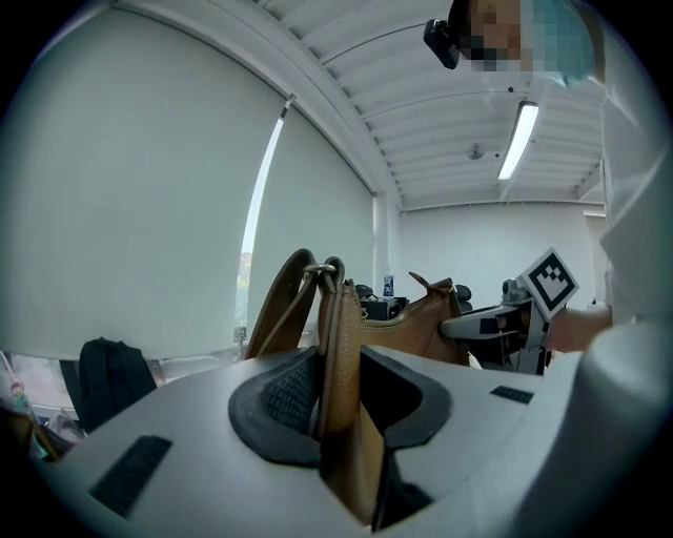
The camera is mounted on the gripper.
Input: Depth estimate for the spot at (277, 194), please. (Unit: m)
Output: 0.933
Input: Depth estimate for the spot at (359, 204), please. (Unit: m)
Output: 2.060
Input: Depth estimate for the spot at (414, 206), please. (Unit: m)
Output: 3.173
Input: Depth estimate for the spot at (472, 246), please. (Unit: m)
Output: 2.545
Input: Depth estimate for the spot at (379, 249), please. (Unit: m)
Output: 2.424
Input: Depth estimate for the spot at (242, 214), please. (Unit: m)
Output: 0.752
